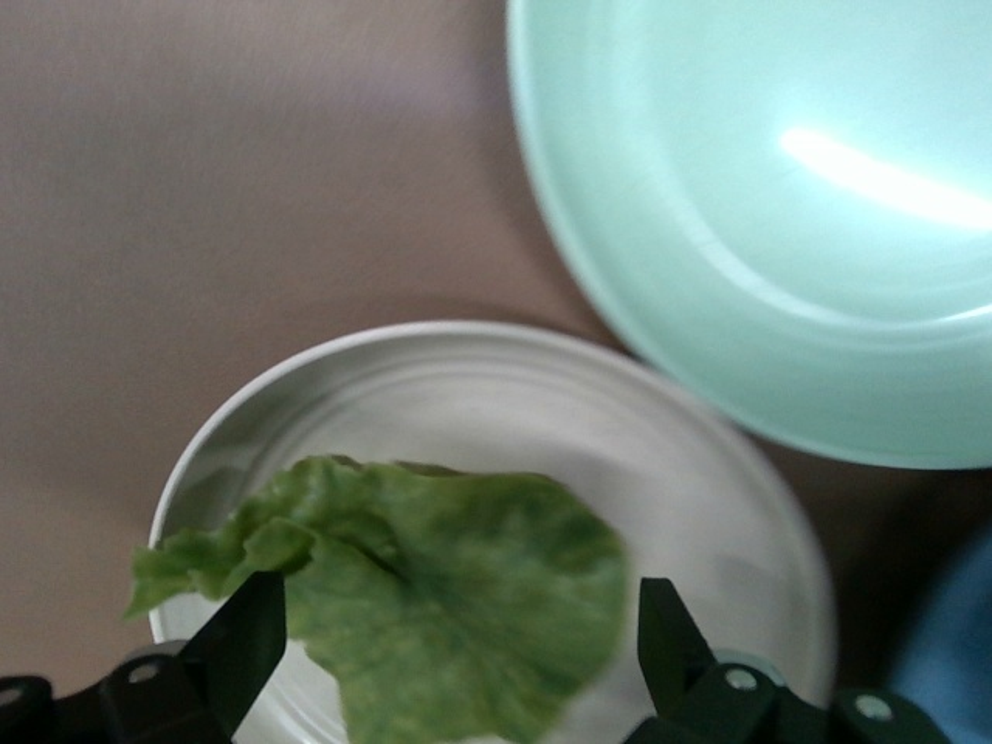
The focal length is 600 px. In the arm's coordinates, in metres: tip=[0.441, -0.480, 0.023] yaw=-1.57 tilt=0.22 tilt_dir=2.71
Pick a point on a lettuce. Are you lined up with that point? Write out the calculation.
Lettuce: pixel (465, 597)
Spot straight below the gripper: (468, 581)
Gap right in the image ≈ -0.002 m
Gap up in the image ≈ -0.007 m
Image right, in the arm's axes = (cos(yaw), sin(yaw)) = (cos(-1.57), sin(-1.57)) = (0.001, -1.000)
Image up, in the arm's axes = (-sin(yaw), cos(yaw)) = (1.000, 0.001)
Move = gap right · image right + gap up · image up = -0.002 · (0.001, -1.000) + (-0.007) · (1.000, 0.001) = (-0.007, 0.002) m
New position = tip + move = (0.441, -0.480) + (-0.007, 0.002) = (0.434, -0.478) m
Length of the move = √((-0.007)² + 0.002²) = 0.007 m
Lined up (within 0.02 m)? 0.007 < 0.02, so yes
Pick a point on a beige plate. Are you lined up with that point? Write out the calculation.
Beige plate: pixel (465, 365)
Spot straight below the gripper: (468, 581)
Gap right in the image ≈ -0.001 m
Gap up in the image ≈ 0.063 m
Image right, in the arm's axes = (cos(yaw), sin(yaw)) = (cos(-1.57), sin(-1.57)) = (0.001, -1.000)
Image up, in the arm's axes = (-sin(yaw), cos(yaw)) = (1.000, 0.001)
Move = gap right · image right + gap up · image up = -0.001 · (0.001, -1.000) + 0.063 · (1.000, 0.001) = (0.063, 0.001) m
New position = tip + move = (0.441, -0.480) + (0.063, 0.001) = (0.504, -0.479) m
Length of the move = √(0.063² + 0.001²) = 0.063 m
Lined up (within 0.02 m)? 0.063 ≥ 0.02, so no
